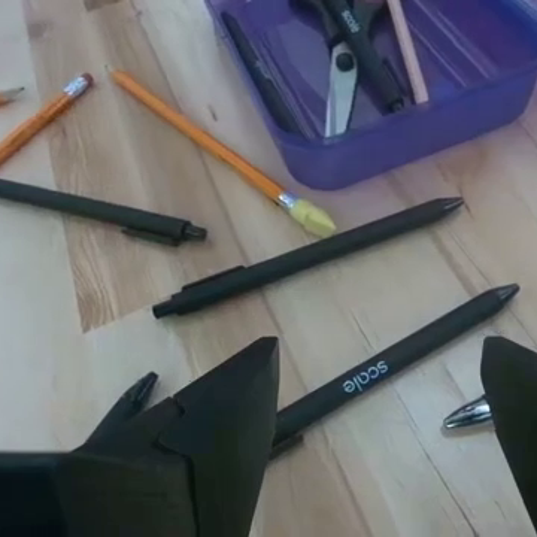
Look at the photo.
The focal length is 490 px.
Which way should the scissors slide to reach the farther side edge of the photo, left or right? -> left
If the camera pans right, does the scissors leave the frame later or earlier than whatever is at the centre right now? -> later
